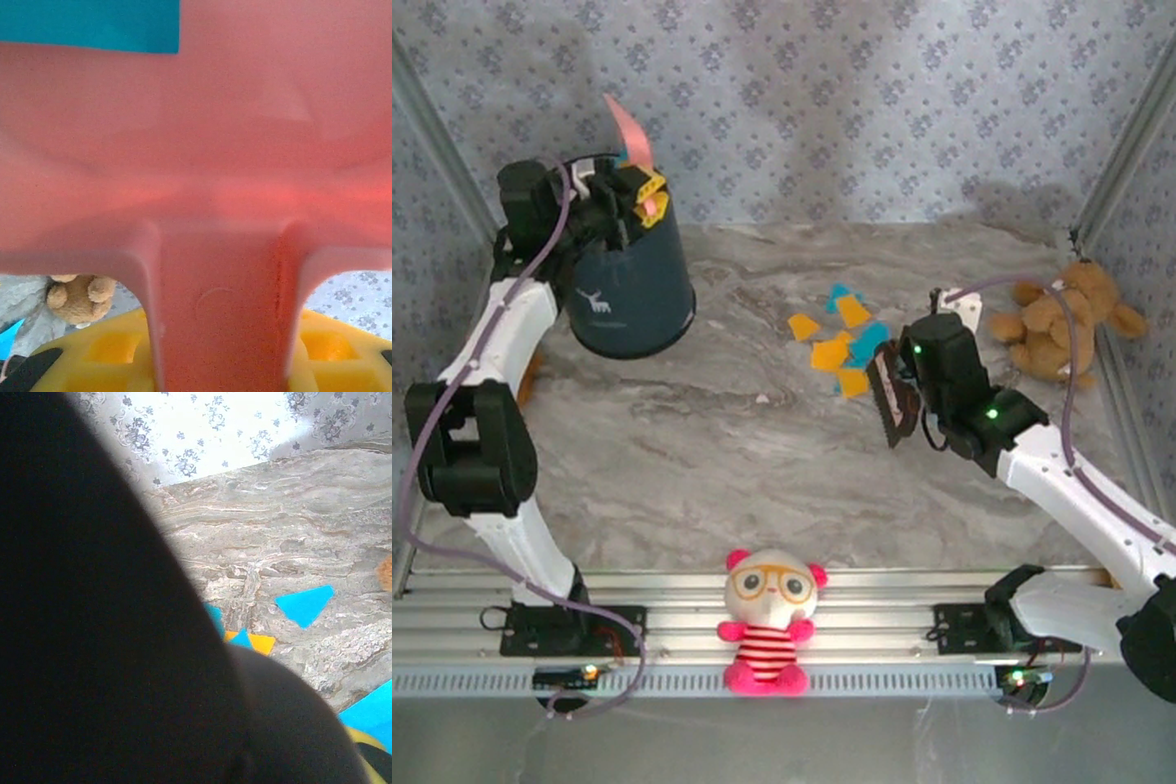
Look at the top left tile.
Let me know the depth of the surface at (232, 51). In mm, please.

73 mm.

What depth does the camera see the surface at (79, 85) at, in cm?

7.6 cm.

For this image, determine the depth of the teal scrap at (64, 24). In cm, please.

7.0 cm.

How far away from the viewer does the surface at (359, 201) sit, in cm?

6.6 cm.

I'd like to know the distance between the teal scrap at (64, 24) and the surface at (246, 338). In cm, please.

7.5 cm.

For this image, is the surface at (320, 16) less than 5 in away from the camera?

Yes.

